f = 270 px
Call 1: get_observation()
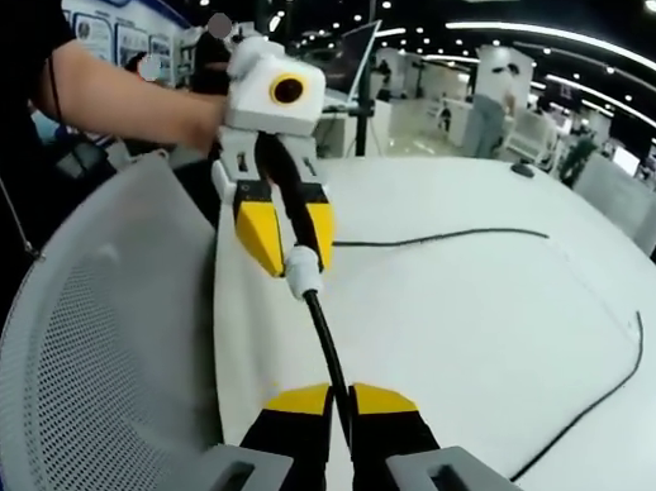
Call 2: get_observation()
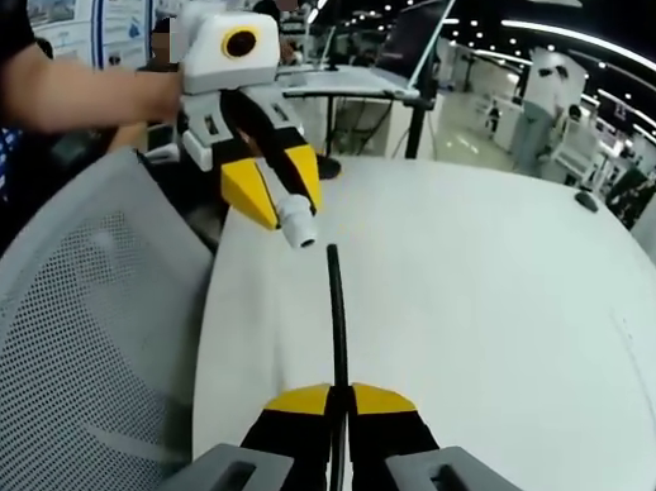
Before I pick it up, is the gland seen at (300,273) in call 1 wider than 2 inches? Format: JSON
{"result": false}
